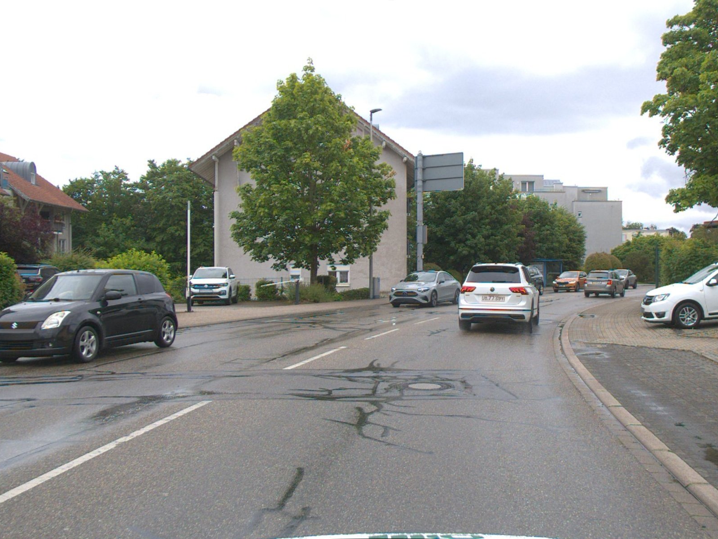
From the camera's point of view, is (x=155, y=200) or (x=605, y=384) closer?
(x=605, y=384)

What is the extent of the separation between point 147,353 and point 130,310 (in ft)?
2.62

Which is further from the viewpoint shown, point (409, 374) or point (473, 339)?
point (473, 339)

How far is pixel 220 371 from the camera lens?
10.7 meters

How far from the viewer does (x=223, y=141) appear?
144ft

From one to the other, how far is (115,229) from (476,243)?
151ft

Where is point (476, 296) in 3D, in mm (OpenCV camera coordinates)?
(2783, 611, 17017)

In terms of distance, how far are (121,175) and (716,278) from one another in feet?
235

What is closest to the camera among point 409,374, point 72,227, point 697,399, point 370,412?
point 370,412

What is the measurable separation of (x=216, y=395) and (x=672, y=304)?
12536 millimetres

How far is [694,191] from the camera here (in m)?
21.5

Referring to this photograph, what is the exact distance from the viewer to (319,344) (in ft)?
47.3

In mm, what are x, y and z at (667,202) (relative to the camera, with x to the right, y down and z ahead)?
(9473, -1971, 21900)

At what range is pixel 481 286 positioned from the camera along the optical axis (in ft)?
55.6

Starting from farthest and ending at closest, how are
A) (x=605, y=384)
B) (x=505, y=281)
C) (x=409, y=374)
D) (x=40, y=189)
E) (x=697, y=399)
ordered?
(x=40, y=189) → (x=505, y=281) → (x=409, y=374) → (x=605, y=384) → (x=697, y=399)

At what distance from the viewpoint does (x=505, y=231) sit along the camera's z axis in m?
50.5

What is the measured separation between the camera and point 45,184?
237 ft

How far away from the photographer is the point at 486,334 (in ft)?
55.1

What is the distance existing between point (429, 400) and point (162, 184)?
73.3 meters

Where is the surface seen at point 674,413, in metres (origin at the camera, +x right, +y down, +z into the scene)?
(3.49, 1.51, 7.87)

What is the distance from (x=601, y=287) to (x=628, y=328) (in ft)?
72.0

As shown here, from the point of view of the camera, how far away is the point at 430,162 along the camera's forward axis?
37169 mm

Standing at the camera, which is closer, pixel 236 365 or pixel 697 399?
pixel 697 399
